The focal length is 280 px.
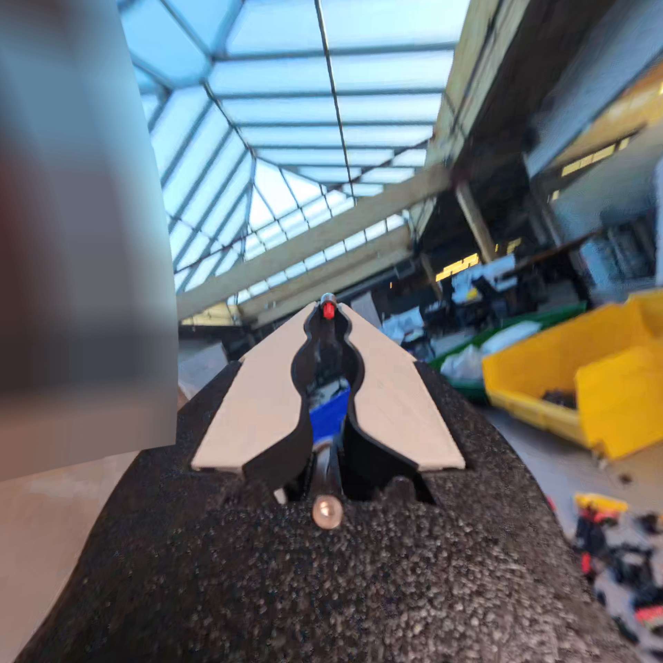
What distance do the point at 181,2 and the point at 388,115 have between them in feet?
10.654

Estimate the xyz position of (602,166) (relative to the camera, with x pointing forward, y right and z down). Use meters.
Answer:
(4.032, 3.921, -2.395)

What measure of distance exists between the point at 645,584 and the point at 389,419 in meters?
0.260

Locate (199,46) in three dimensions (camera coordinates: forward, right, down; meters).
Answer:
(3.596, -1.708, -3.681)

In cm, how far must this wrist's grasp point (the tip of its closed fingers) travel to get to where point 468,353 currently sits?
48.8

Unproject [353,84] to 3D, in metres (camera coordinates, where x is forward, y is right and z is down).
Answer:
(4.346, 0.337, -3.865)

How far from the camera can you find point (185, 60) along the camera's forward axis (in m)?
3.672

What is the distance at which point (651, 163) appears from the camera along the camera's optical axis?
3440mm

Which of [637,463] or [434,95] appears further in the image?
[434,95]

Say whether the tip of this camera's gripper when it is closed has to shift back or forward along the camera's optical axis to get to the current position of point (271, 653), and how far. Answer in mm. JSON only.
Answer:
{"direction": "back", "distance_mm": 116}

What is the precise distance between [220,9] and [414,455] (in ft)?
17.147

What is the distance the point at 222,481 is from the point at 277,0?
518.1cm

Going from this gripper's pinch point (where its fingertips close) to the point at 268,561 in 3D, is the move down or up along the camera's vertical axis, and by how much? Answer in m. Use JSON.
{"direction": "down", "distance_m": 0.052}

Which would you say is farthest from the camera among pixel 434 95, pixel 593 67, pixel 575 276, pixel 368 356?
pixel 434 95

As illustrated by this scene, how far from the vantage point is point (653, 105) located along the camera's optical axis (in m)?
3.287

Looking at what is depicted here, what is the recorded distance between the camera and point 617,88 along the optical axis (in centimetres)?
337.6

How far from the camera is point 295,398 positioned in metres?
0.080

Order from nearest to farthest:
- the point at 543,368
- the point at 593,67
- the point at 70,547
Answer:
1. the point at 70,547
2. the point at 543,368
3. the point at 593,67

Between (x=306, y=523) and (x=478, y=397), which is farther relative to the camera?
(x=478, y=397)

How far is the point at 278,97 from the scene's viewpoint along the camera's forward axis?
448.4cm

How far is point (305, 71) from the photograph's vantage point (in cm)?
412.5

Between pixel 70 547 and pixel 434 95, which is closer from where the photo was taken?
pixel 70 547

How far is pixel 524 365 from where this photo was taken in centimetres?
48.3

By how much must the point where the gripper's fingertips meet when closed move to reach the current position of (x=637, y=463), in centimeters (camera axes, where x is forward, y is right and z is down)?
(12.5, 30.5, 14.6)

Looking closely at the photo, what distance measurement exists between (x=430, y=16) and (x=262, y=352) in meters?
5.391

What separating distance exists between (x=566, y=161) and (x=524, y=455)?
6.277 metres

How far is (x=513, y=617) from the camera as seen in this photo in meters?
0.040
